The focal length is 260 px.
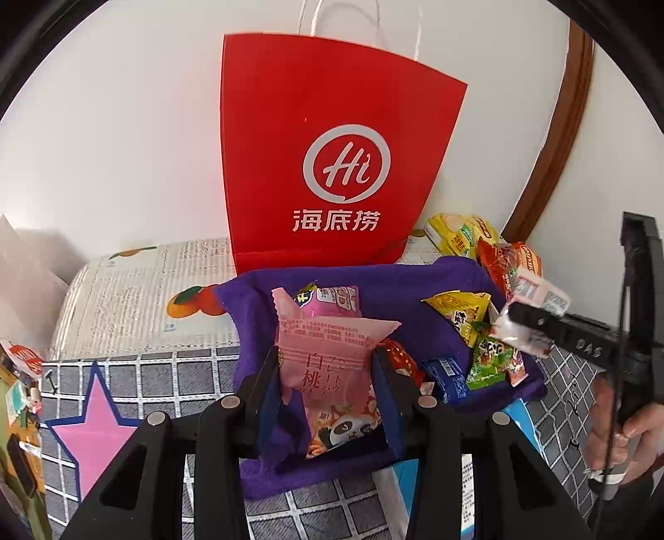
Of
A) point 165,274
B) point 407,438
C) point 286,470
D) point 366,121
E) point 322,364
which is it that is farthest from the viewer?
point 165,274

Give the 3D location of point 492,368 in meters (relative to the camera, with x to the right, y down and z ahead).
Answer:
(0.179, 0.086, 0.225)

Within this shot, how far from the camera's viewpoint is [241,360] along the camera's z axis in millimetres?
211

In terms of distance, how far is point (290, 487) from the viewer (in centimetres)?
14.7

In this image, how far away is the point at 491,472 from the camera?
0.044 m

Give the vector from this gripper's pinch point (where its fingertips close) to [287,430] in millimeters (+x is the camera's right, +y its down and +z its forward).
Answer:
(-31, 76, 45)

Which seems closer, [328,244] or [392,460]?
[392,460]

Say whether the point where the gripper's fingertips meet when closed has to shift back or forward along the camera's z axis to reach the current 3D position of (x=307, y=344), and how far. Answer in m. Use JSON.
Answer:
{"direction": "back", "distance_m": 0.023}

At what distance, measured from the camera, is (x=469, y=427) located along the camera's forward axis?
0.063 meters

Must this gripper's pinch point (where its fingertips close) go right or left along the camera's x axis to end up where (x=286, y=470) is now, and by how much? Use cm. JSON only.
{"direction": "left", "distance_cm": 2.9}

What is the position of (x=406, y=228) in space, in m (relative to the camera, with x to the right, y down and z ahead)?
(0.098, -0.075, 0.301)

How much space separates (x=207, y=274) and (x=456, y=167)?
0.454 meters

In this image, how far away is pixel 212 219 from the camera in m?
0.332

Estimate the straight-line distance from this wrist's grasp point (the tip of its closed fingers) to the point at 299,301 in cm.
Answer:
9.3

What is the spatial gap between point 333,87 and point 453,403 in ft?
1.023

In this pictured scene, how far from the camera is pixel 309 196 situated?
23.4cm

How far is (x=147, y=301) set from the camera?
258mm

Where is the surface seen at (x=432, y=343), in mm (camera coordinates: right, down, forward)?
(123, 64, 280)

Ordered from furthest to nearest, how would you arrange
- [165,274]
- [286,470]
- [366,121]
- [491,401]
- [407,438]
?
[165,274], [491,401], [366,121], [286,470], [407,438]

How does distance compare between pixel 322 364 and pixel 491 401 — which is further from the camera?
pixel 491 401

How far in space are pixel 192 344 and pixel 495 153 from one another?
23.80 inches

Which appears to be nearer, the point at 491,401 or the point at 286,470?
the point at 286,470

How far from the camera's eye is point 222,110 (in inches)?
5.79

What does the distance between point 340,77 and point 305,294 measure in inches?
7.29

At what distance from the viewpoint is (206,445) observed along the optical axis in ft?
0.170

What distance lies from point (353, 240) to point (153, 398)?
0.902 ft

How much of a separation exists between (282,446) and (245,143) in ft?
0.773
